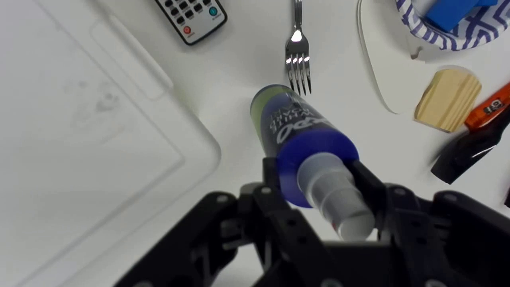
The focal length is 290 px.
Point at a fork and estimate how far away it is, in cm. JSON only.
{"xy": [296, 47], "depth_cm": 31.2}
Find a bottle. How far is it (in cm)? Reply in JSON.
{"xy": [301, 140], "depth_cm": 15.9}
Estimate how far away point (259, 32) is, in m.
0.307
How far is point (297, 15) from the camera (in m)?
0.301
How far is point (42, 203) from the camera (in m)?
0.237
